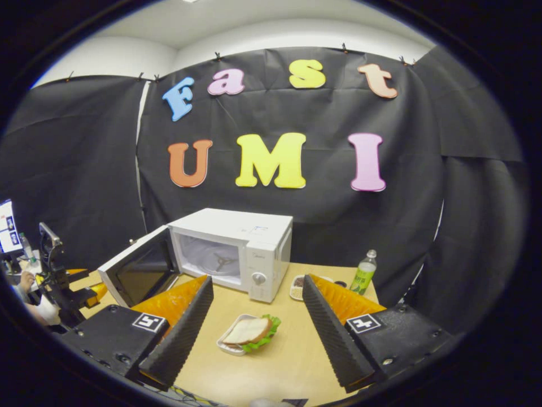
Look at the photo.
Question: Would you say the point at (x=332, y=160) or the point at (x=175, y=113) is farther from the camera?
Answer: the point at (x=175, y=113)

Question: Would you say the point at (x=301, y=300) or the point at (x=186, y=118) is farther from the camera?
Answer: the point at (x=186, y=118)

Question: Would you say the point at (x=247, y=228) or the point at (x=188, y=308) is farther from the camera?
Answer: the point at (x=247, y=228)

Question: Does the gap between the lens and the point at (x=249, y=336) exceed 100 mm?
Answer: yes

Question: Estimate the distance that separates the point at (x=175, y=113) and the point at (x=332, y=160).
Answer: around 1048 mm

Question: How far is it from the point at (x=301, y=300) over to the point at (x=188, y=308)?
Answer: around 559 mm

